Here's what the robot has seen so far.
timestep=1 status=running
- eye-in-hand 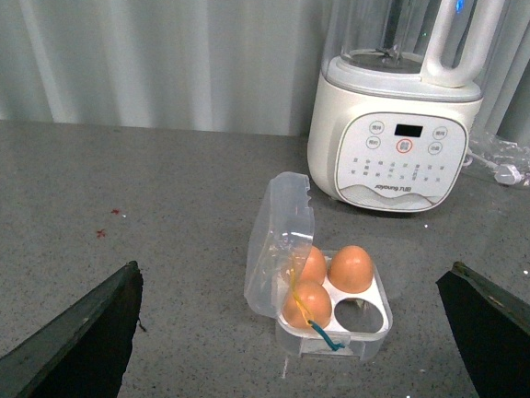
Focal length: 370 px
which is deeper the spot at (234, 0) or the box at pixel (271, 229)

spot at (234, 0)

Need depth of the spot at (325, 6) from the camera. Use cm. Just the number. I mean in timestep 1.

61.0

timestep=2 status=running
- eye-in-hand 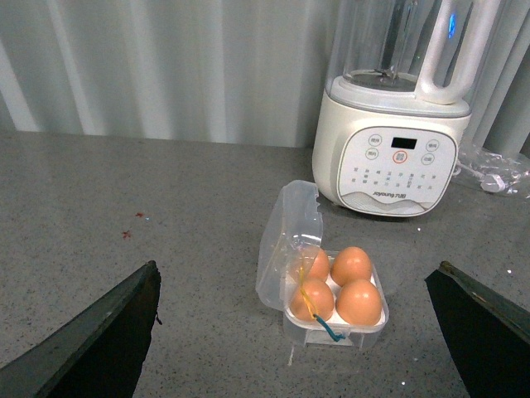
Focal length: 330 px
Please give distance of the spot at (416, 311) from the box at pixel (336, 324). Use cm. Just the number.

12.2

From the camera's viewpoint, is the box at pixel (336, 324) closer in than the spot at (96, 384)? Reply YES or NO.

NO

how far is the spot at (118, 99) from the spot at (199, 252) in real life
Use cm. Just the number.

45.9

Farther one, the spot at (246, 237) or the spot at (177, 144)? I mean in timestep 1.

spot at (177, 144)

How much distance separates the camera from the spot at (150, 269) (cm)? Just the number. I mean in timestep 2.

9.2

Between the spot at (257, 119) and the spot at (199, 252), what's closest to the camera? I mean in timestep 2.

spot at (199, 252)

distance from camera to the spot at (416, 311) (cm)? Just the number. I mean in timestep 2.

36.5

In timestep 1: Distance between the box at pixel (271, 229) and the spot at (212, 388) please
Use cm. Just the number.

14.9

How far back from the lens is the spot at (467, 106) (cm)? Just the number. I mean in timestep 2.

44.3

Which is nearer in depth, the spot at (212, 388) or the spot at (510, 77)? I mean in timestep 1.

spot at (212, 388)

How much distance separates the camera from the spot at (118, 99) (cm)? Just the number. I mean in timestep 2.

70.5

